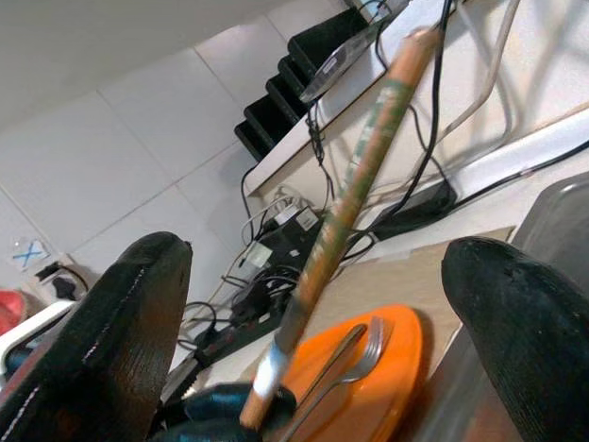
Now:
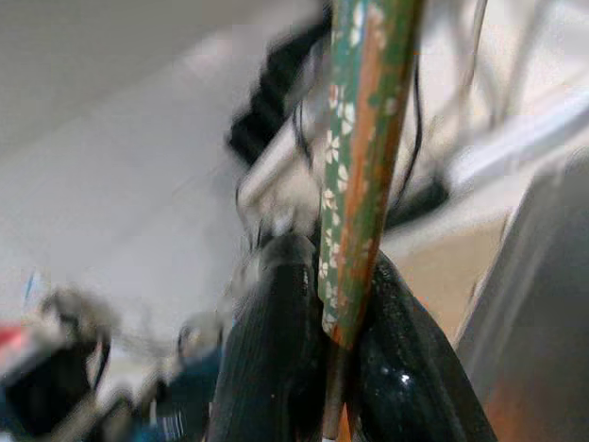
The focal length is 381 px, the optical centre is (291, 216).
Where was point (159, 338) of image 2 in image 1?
hidden
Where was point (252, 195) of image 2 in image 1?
[258, 186]
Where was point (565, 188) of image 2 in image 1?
[576, 203]
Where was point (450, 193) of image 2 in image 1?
[456, 202]
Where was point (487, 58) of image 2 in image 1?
[509, 68]
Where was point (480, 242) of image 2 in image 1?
hidden
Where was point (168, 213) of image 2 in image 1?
[173, 196]
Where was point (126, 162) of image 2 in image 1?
[136, 141]
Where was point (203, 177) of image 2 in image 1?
[211, 163]
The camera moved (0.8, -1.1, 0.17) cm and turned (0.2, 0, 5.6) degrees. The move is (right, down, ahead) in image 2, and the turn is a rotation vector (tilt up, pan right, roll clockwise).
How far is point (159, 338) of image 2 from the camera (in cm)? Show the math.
Match in image 1: hidden, so can't triangulate
Depth ≈ 82.3 cm
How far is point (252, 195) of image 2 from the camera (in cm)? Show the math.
Match in image 1: (258, 186)
Lens distortion: small
Without the rotation = (258, 186) rotated by (-0.2, 0, -5.6) degrees = (255, 191)
Parallax in y = 191 - 195 = -4 px, too small to triangulate
Depth ≈ 91.1 cm
